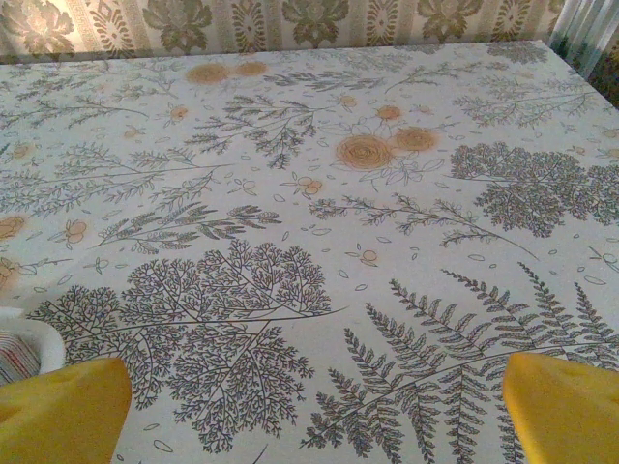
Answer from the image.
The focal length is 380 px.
Can you tell how far pixel 224,293 is from the camera, in cm? No need to be exact. Write numbers in words. twenty centimetres
Camera-to-pixel 478,445 range, in cm? No need to be exact. Write numbers in words. fifteen centimetres
If you measured from the camera, would pixel 33,414 or pixel 151,262 be closer? pixel 33,414
In three-dimensional space, how far apart are pixel 569,251 and pixel 33,414, in cm? No need to be exact. Write numbers in words. twenty-four centimetres
In terms of distance to the camera, which is greater: pixel 569,251 or pixel 185,167? pixel 185,167
what depth is pixel 305,59 at
Give it in cm. No need to be exact. Write numbers in words. thirty-seven centimetres
For the log: distance between pixel 305,59 and pixel 151,262, in cm? No need to be exact. Write numbers in words. twenty-six centimetres
Taking depth into account, what's the distance between pixel 224,293 and pixel 185,167, in cm? No need to be exact. Write numbers in words. eleven centimetres
